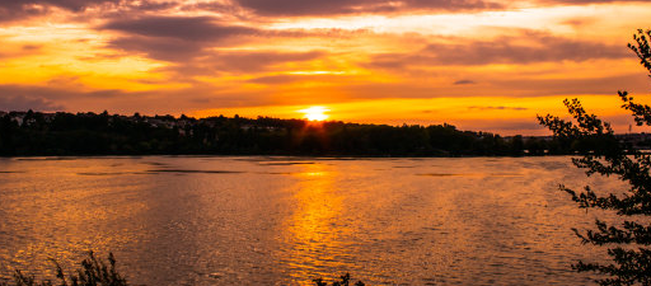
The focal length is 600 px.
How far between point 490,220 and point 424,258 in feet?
52.3

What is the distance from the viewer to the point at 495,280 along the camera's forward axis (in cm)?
2427

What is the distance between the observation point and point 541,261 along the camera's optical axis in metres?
27.9

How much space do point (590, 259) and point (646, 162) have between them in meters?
19.2

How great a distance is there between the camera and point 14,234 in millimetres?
36470

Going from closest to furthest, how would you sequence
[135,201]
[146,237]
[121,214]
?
[146,237] → [121,214] → [135,201]

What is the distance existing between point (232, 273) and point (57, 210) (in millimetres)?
30418

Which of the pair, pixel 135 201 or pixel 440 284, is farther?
pixel 135 201

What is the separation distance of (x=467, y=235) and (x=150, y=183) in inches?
2086

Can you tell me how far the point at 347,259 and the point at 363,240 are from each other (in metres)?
5.92

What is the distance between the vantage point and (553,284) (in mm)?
23425

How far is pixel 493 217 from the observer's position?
44.6 metres

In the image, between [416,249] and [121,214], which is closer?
[416,249]

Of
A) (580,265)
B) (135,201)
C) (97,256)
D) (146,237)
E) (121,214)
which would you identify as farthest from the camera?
(135,201)

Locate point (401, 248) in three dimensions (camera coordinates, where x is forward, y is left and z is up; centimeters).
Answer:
(3176, -400, -559)

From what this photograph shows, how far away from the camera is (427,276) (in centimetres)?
2500

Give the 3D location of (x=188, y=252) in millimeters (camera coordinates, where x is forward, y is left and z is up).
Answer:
(30541, 7012, -5610)

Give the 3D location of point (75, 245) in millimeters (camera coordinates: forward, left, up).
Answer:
(32616, 13741, -5665)

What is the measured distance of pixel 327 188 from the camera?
73.7 metres

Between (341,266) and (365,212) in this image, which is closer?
(341,266)

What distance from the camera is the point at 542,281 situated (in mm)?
23841

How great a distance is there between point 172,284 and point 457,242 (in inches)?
667

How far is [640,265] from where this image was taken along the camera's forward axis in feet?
34.8
